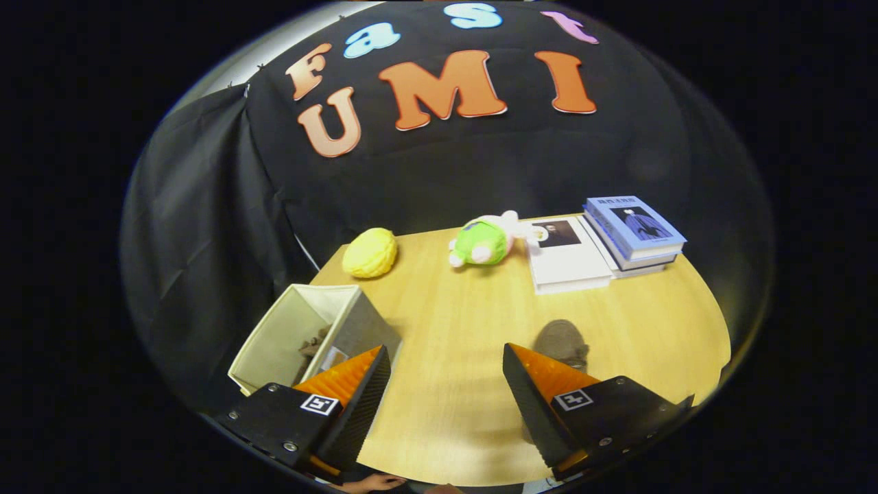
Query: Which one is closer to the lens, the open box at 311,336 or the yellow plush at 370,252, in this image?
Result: The open box.
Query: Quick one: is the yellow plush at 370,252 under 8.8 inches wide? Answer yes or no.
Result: Yes.
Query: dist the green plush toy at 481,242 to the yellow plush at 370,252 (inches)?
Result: 11.5 inches.
